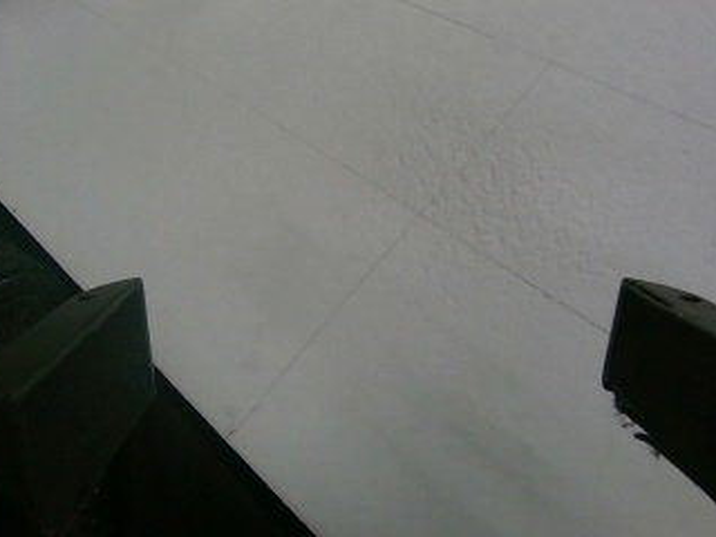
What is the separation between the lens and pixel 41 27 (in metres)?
0.273

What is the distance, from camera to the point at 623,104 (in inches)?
7.88

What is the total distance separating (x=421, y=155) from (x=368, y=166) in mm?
23

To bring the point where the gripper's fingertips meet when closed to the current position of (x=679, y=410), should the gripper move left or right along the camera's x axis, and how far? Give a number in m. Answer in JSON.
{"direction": "right", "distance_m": 0.050}

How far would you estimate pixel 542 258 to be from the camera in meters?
0.179

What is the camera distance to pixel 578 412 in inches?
6.19

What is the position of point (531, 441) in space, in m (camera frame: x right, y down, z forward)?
(0.054, 0.055, 0.156)

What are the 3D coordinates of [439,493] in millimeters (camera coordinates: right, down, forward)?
(25, 70, 153)

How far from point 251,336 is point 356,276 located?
46 mm

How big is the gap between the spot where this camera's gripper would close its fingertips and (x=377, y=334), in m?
0.065

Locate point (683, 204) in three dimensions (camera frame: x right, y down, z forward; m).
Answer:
(0.117, -0.023, 0.180)

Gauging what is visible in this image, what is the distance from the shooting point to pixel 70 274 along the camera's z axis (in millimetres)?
202

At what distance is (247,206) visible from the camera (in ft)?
0.670

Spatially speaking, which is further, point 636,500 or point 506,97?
point 506,97

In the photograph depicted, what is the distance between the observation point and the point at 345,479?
0.518 feet

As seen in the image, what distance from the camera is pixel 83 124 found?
0.776 ft

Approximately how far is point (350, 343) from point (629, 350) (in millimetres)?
98

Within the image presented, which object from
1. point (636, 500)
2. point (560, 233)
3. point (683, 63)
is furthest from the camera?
point (683, 63)

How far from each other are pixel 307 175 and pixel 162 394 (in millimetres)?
105

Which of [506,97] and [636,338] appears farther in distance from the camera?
[506,97]

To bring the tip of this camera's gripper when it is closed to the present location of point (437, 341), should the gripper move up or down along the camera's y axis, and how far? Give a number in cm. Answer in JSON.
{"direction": "down", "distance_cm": 1.9}

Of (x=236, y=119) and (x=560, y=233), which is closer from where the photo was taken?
(x=560, y=233)

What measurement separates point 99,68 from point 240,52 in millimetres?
80

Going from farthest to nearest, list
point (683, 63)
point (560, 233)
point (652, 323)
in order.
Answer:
point (683, 63), point (560, 233), point (652, 323)

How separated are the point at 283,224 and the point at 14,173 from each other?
0.145 m

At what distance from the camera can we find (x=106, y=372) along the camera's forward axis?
72 millimetres

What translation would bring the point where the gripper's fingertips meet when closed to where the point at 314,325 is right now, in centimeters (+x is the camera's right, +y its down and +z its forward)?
(-1.9, 1.5, 6.7)
